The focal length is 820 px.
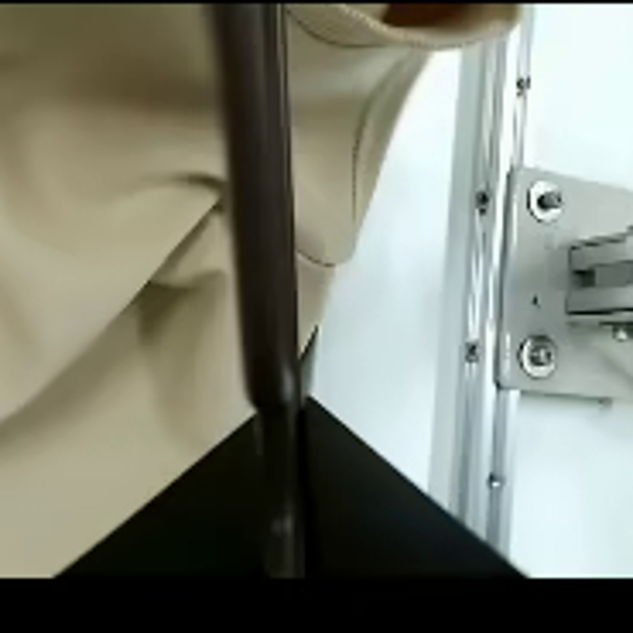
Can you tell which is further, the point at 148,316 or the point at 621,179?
the point at 621,179

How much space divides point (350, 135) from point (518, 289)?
0.103 m

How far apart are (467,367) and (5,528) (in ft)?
0.657

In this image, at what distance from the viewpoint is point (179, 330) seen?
0.303m

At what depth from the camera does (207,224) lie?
287 mm

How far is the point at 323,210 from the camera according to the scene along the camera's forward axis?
0.318 metres

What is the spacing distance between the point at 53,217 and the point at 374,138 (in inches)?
5.34

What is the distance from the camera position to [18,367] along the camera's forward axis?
26.9 cm

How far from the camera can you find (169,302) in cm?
30.3

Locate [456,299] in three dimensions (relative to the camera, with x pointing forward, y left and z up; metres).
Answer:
(0.370, -0.062, 0.008)

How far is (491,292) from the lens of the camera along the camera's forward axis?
1.193 feet

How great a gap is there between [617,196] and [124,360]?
0.242 m

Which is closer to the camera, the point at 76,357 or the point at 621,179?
the point at 76,357

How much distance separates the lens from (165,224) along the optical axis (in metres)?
0.277

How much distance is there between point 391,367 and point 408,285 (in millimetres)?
37

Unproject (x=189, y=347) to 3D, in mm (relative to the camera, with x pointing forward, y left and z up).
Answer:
(304, 47, -11)

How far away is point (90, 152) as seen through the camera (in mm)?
270

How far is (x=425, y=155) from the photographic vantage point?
36.6cm

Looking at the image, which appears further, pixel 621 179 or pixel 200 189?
pixel 621 179

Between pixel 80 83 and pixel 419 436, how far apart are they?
0.200m

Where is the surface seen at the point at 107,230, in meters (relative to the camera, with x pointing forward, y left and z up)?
(0.270, 0.069, 0.029)
